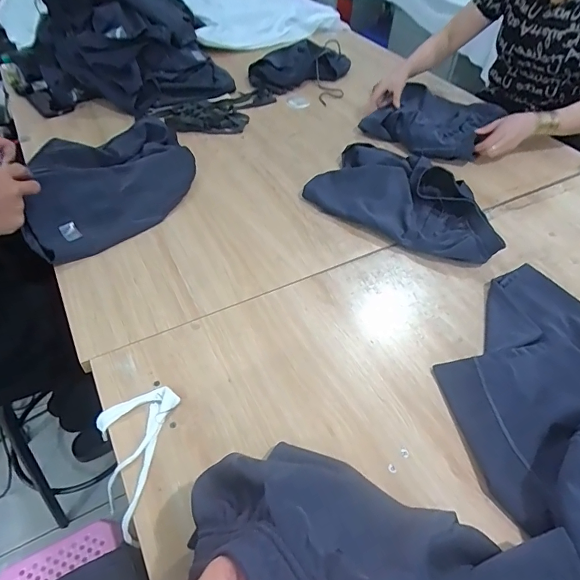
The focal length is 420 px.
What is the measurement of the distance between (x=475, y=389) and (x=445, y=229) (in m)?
0.335

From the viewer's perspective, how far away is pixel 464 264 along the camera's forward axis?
746 millimetres

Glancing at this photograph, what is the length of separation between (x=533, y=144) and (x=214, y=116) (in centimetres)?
80.0

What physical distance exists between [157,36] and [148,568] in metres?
1.084

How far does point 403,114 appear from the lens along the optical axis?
0.984 m

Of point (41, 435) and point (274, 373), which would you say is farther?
point (41, 435)

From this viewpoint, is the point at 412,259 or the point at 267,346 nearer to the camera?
the point at 267,346

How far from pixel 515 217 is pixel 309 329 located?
512 millimetres

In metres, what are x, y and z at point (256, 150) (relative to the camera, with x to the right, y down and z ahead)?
(-0.078, -0.322, 0.966)

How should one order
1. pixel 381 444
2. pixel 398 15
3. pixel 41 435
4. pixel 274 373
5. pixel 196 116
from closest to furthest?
1. pixel 381 444
2. pixel 274 373
3. pixel 196 116
4. pixel 41 435
5. pixel 398 15

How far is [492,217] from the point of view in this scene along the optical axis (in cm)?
83.3

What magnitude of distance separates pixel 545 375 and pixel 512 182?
0.525 metres

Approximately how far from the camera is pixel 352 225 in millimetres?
806

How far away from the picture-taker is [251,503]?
33.9 centimetres

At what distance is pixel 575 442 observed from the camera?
0.457 metres

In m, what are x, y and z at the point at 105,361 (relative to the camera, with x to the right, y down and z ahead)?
(-0.260, 0.100, 0.588)

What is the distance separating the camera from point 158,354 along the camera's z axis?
59.9cm

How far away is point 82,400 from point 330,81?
1.117 meters

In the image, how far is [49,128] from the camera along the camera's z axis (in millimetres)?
1051

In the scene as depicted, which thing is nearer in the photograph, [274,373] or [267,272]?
[274,373]

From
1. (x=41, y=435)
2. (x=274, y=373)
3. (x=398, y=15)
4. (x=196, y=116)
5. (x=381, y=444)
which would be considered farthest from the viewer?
(x=398, y=15)

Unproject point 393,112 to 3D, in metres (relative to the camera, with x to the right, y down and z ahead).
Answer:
(0.247, -0.424, 0.998)

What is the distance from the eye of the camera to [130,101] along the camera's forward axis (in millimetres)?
1009
